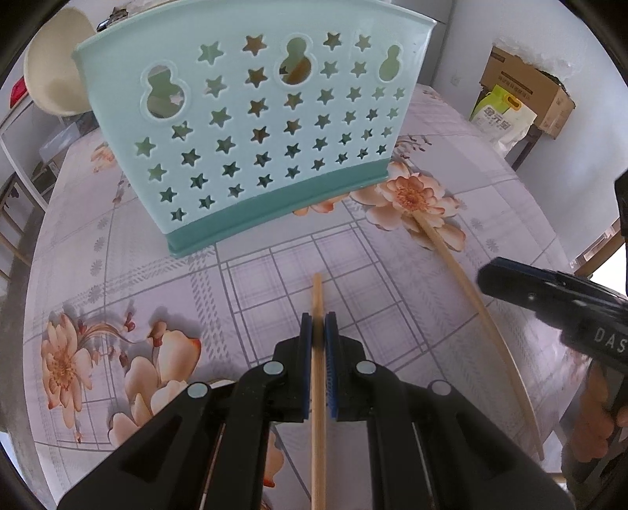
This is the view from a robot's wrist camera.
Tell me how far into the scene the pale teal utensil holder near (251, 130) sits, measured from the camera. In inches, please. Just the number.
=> 4.1
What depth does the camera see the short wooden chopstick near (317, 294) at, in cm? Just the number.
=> 13.7
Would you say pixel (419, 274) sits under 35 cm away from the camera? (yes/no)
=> yes
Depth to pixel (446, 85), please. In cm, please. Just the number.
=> 126.3
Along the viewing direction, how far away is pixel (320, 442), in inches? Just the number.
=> 3.9
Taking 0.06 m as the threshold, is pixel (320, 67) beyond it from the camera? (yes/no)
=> yes
